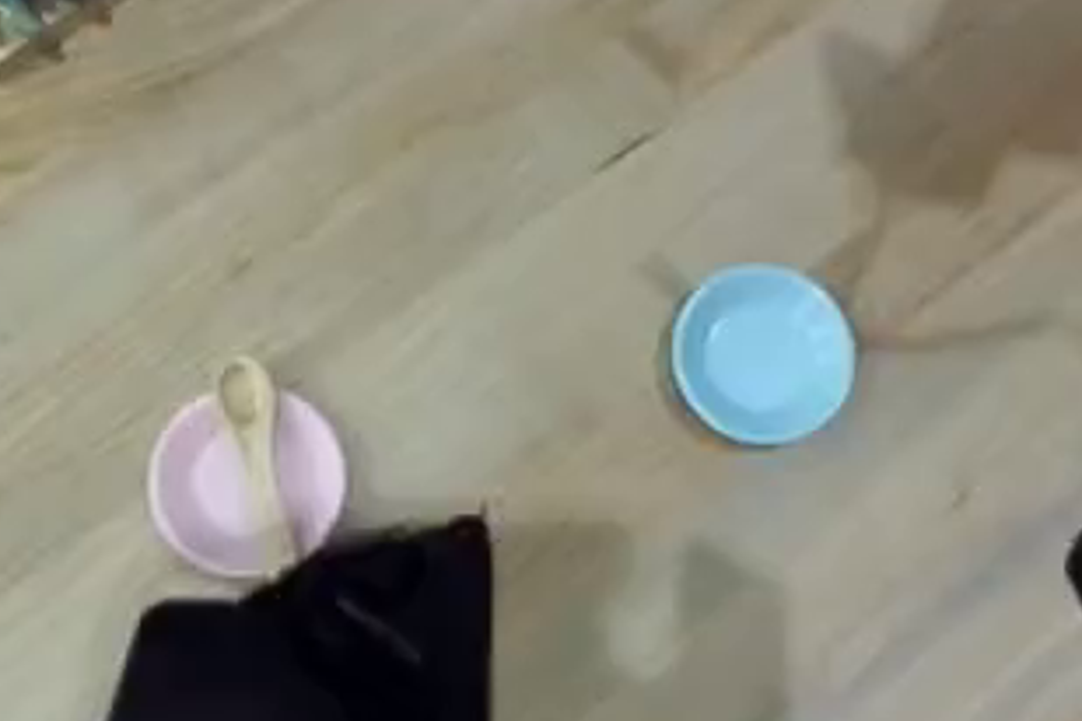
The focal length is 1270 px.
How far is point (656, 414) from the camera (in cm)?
55.0
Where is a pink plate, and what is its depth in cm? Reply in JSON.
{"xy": [197, 491], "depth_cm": 52.5}
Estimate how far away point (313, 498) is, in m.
0.53
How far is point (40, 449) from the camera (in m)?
0.53
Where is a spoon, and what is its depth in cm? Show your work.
Position in the image: (243, 386)
Endpoints: (241, 357), (268, 541)
Apparent span = sqrt((268 - 241)^2 + (541 - 357)^2) = 186 px
Physical span: about 7.7 cm
Depth = focal length * physical span / apparent span = 1270 * 7.7 / 186 = 52.6 cm
